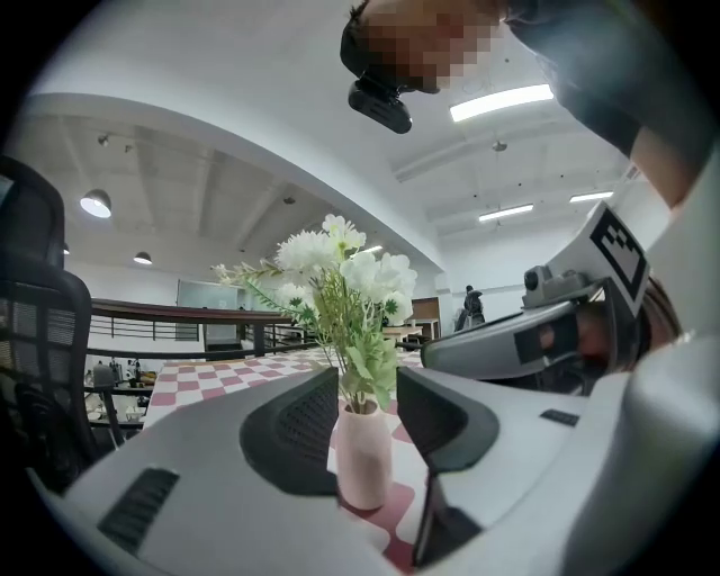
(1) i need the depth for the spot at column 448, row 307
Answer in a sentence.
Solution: The distance between the lens and the spot at column 448, row 307 is 4.6 meters.
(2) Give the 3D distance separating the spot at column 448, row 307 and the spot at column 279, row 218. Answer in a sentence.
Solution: The actual distance between the spot at column 448, row 307 and the spot at column 279, row 218 is close to 5.4 meters.
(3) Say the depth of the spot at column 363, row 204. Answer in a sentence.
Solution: The spot at column 363, row 204 sits 1.9 meters from the camera.
